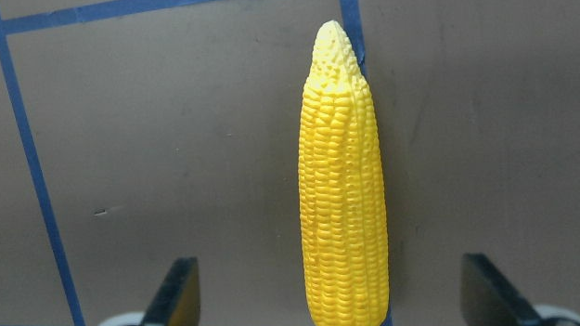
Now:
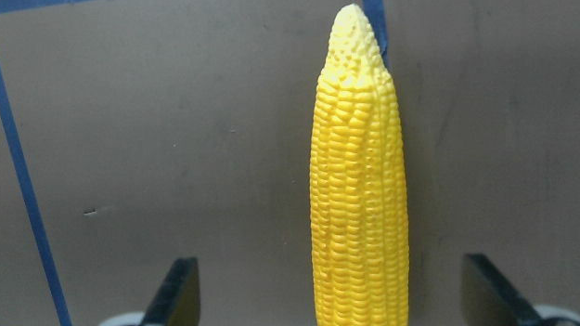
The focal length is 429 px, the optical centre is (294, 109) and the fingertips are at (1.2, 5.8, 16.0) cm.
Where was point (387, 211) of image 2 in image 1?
[366, 201]
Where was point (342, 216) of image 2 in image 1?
[327, 207]
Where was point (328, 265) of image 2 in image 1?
[315, 250]
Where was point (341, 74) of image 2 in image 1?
[322, 82]
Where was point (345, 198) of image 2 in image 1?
[329, 190]
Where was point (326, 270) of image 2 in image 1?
[314, 256]
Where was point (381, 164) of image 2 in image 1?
[360, 160]
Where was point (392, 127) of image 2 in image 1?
[368, 127]
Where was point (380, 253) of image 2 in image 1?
[361, 238]
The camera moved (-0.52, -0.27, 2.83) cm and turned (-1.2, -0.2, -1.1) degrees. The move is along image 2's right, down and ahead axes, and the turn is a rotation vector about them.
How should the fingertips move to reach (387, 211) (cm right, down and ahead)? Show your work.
Same point in image 1: (366, 201)
Lens distortion: small
Corrected for the turn = (366, 201) rotated by (1.2, 0.2, 1.1) degrees = (366, 193)
Disparity in x = 366 - 387 = -21 px
Pixels from centre = 366 - 294 = 72 px
Depth = (focal length * move right - pixels from centre * move ahead) / disparity = (429 * (-0.52) - 72 * 2.83) / (-21) = (-223.08 - 203.76) / (-21) = -426.84 / (-21) = 20.3 cm
Right of the camera = (x - centre x) * depth / focal length = (387 - 294) * 20.3 / 429 = 4.4 cm
Down from the camera = (y - centre y) * depth / focal length = (211 - 109) * 20.3 / 429 = 4.8 cm
From the fingertips = (right, down, depth) - fingertips = (4.4, 4.8, 20.3) - (1.2, 5.8, 16.0) = (3.2, -1.0, 4.3) cm
Is that point where the fingertips would close? no
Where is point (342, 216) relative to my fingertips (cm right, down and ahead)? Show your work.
Same point in image 1: (327, 207)
Lens distortion: small
Corrected for the turn = (327, 207) rotated by (1.2, 0.2, 1.1) degrees = (327, 198)
Disparity in y = 198 - 216 = -18 px
Pixels from centre = 198 - 109 = 89 px
Depth = (focal length * move down - pixels from centre * move ahead) / disparity = (429 * (-0.27) - 89 * 2.83) / (-18) = (-115.83 - 251.87) / (-18) = -367.7 / (-18) = 20.4 cm
Right of the camera = (x - centre x) * depth / focal length = (342 - 294) * 20.4 / 429 = 2.3 cm
Down from the camera = (y - centre y) * depth / focal length = (216 - 109) * 20.4 / 429 = 5.1 cm
From the fingertips = (right, down, depth) - fingertips = (2.3, 5.1, 20.4) - (1.2, 5.8, 16.0) = (1.1, -0.7, 4.4) cm
Is that point where the fingertips would close? no
